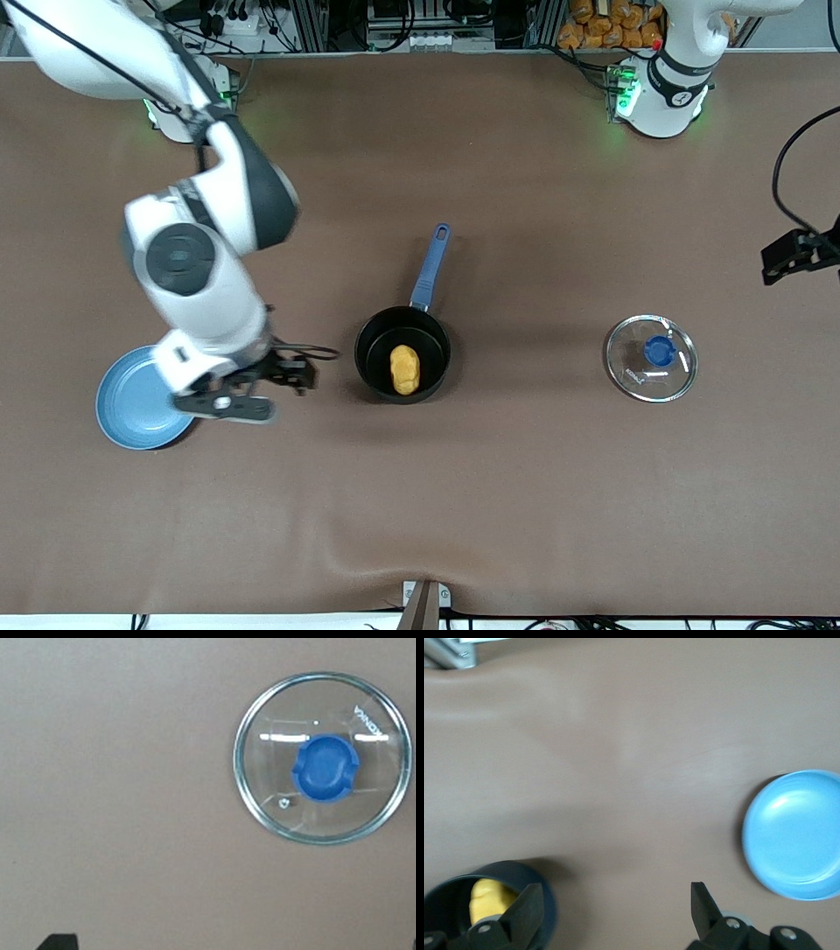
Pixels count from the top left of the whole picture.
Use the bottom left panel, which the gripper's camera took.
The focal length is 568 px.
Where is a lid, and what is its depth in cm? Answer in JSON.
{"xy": [321, 758], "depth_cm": 50.4}
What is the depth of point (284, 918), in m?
0.583
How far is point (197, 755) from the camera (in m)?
0.559
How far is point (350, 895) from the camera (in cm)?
57.8
